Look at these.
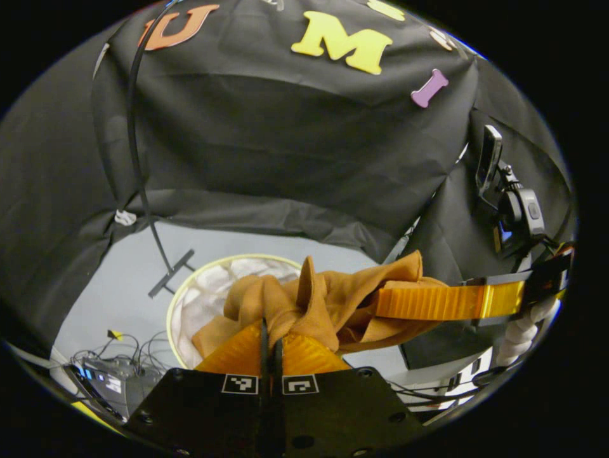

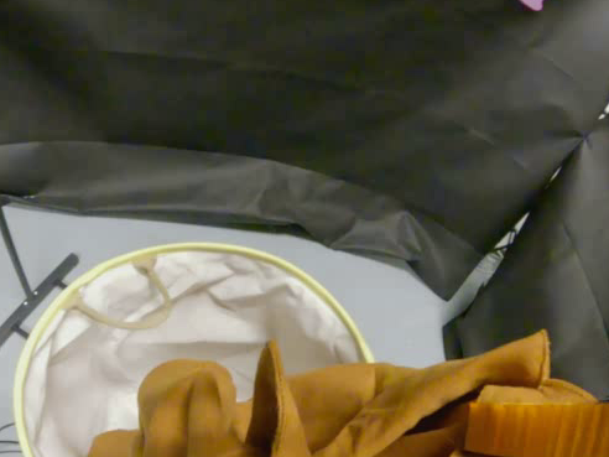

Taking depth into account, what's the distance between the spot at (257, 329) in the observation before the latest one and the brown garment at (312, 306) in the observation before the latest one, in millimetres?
About 41mm.
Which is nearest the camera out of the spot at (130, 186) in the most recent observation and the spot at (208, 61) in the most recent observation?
The nearer one is the spot at (208, 61) in the most recent observation.
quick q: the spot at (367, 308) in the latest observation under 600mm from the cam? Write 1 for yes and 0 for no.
0
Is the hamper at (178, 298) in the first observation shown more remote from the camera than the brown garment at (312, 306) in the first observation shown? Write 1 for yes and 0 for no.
1
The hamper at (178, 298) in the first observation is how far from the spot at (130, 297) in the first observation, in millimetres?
The distance is about 548mm.
